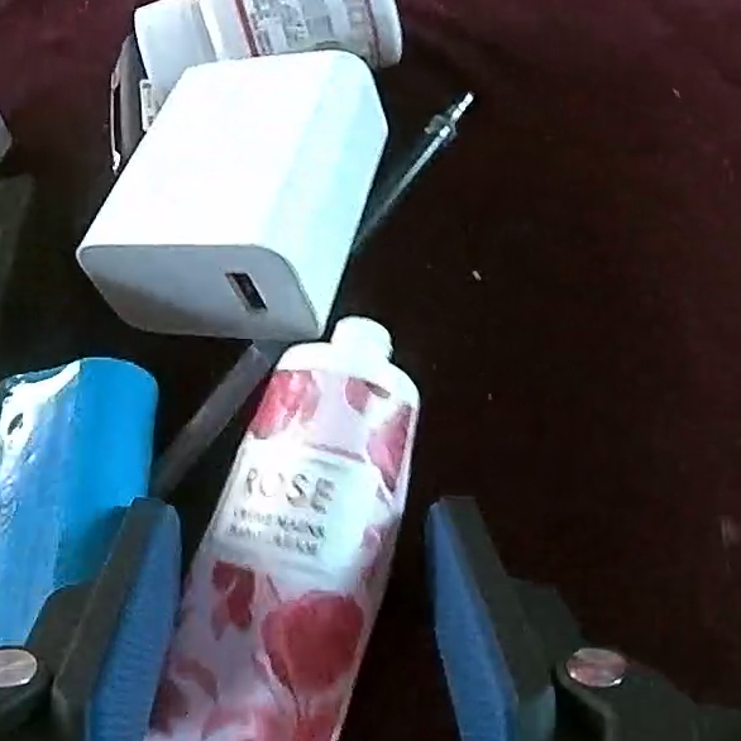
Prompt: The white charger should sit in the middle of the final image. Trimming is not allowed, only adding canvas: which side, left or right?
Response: left

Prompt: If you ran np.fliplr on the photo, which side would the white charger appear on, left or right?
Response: right

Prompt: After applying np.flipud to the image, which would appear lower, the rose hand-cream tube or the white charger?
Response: the white charger

